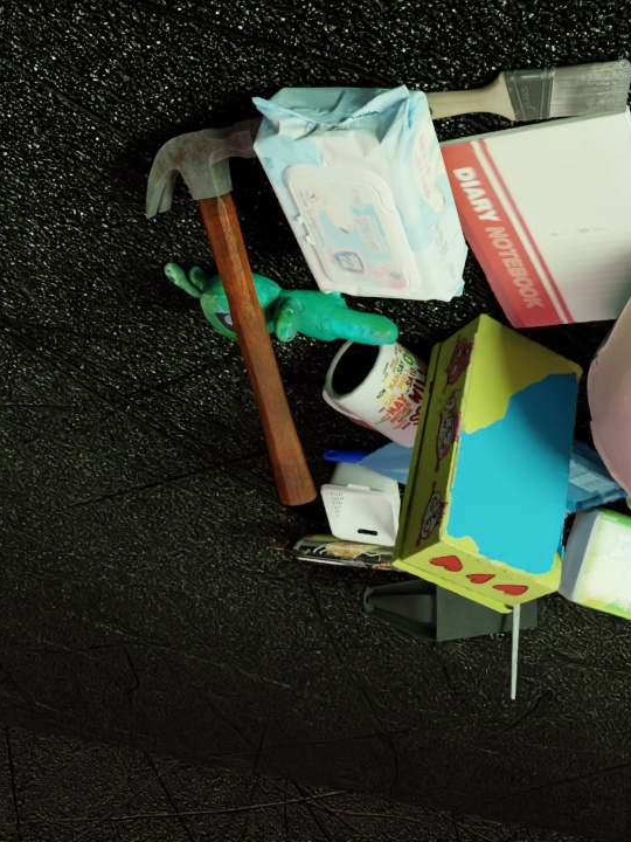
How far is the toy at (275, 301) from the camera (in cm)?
89.2
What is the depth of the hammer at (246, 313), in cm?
82.1
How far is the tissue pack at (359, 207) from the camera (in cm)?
74.6
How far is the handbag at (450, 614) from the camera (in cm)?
134.2
